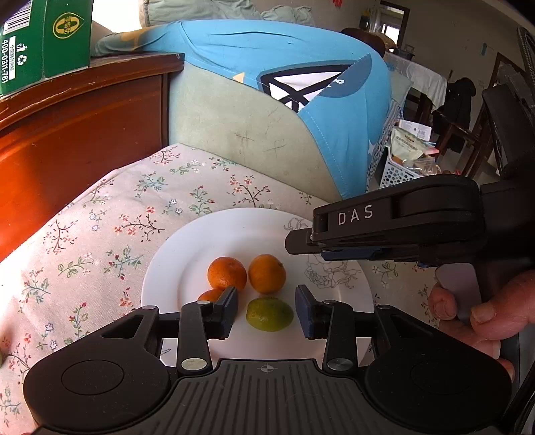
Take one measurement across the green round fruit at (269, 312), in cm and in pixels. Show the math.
Actual size ≈ 2.7 cm
Endpoints: (269, 296), (269, 331)
Apparent size = 331 − 296 = 35 px
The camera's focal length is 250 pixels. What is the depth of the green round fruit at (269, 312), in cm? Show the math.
Distance from the camera = focal length × actual size / apparent size = 250 × 2.7 / 35 = 19.3 cm
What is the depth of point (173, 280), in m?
0.204
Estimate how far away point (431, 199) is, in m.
0.077
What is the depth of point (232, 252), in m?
0.243
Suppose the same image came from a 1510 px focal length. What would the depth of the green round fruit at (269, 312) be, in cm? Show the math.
Distance from the camera = focal length × actual size / apparent size = 1510 × 2.7 / 35 = 116.5 cm
